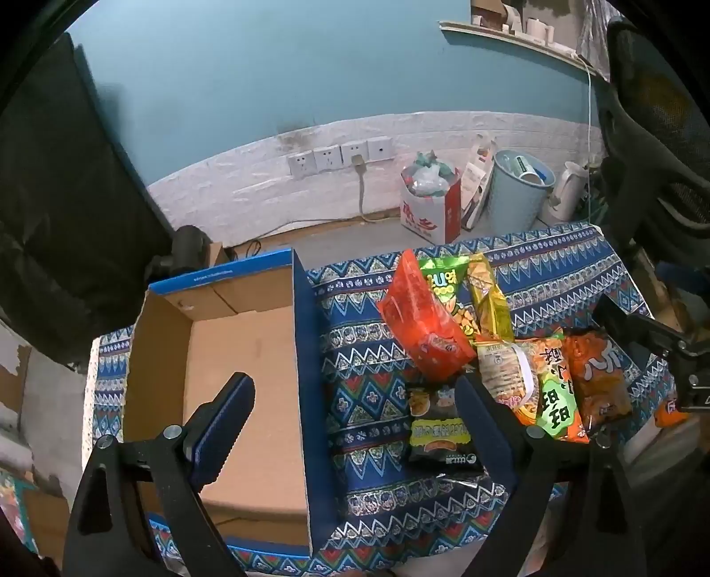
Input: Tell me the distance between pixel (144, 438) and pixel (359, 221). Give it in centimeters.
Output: It comes to 96.0 centimeters.
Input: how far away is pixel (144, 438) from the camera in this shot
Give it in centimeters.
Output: Somewhere near 22.8 centimeters.
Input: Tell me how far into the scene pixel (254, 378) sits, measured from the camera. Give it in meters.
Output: 0.342 meters or so.
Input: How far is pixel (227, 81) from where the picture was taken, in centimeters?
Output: The camera is 50.6 centimeters from pixel (227, 81).
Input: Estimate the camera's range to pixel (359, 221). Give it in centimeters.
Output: It's about 101.8 centimeters away.
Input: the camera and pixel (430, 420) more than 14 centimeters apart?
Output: yes
